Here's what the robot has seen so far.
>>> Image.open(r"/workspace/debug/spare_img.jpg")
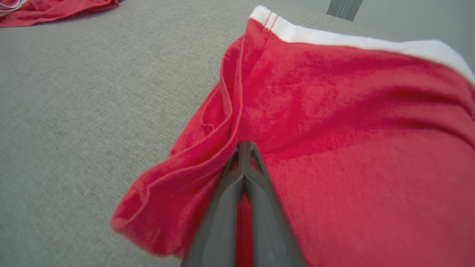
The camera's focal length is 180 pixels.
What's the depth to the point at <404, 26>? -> 43.7 cm
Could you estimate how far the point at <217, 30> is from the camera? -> 21.7 cm
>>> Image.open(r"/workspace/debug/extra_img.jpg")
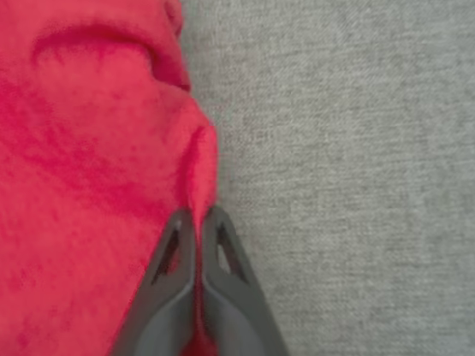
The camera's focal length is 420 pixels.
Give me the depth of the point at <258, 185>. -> 11.8 cm
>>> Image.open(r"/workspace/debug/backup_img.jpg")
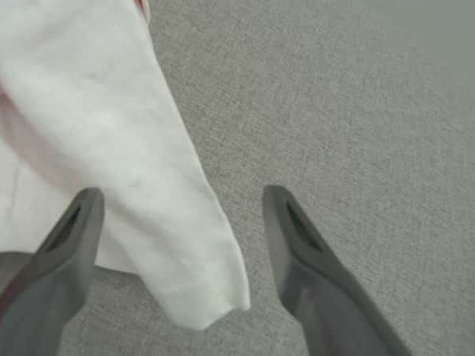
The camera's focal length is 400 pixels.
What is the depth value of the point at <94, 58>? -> 9.4 cm
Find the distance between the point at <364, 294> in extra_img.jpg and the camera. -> 10.9 cm
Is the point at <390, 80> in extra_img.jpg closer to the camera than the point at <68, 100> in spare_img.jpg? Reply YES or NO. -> YES
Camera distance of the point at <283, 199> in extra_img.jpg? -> 11.6 cm
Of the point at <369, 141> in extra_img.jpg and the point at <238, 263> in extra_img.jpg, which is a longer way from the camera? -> the point at <369, 141> in extra_img.jpg
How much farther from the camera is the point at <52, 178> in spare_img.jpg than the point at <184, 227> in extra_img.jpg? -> 3.7 cm
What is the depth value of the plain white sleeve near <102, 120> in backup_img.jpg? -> 9.8 cm
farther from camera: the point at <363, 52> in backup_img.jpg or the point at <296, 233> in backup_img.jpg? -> the point at <363, 52> in backup_img.jpg
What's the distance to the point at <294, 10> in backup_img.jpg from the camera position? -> 27.4 cm
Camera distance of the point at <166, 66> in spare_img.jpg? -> 18.0 cm
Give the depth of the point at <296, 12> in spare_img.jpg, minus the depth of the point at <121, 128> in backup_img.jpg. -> 15.7 cm
